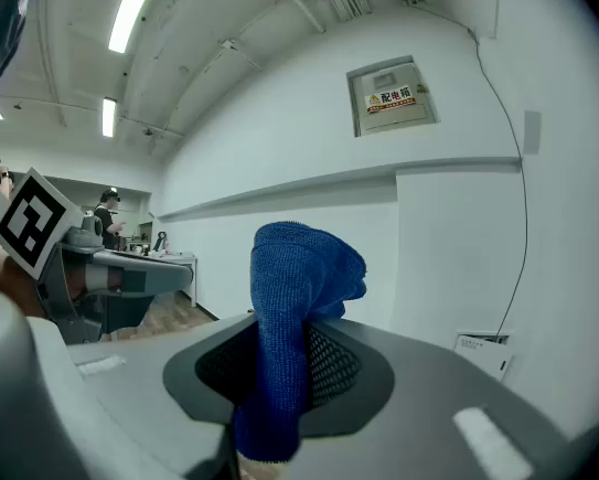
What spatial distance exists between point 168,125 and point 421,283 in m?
4.011

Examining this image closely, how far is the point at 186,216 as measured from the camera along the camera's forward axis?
2.406m

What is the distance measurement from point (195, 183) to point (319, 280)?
241.9cm

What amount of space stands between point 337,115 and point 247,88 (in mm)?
1359

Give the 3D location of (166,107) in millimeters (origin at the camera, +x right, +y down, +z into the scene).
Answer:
(-2160, -2182, 1788)

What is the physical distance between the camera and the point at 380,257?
2.943 feet

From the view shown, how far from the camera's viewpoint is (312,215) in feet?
3.742

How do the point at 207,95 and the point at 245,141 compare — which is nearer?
the point at 245,141

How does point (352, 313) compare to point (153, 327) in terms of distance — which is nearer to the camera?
point (352, 313)

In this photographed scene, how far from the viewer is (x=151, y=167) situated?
10.334 ft

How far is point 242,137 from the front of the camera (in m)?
1.395

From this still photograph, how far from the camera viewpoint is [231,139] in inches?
59.07

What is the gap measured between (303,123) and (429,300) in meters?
1.270

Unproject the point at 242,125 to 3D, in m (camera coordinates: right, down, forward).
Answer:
(-0.560, -1.153, 1.410)

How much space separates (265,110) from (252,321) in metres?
1.670

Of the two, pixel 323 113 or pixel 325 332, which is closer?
pixel 325 332

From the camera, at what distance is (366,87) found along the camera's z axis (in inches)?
30.96

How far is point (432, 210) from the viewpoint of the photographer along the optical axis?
663 millimetres

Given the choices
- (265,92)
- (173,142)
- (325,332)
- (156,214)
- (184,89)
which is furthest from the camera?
(156,214)

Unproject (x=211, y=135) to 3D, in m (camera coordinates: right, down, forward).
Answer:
(-1.148, -1.386, 1.800)

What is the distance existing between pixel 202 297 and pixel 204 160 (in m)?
1.822

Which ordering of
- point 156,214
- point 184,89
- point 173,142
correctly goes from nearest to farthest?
point 184,89, point 173,142, point 156,214

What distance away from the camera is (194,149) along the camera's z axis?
2095mm
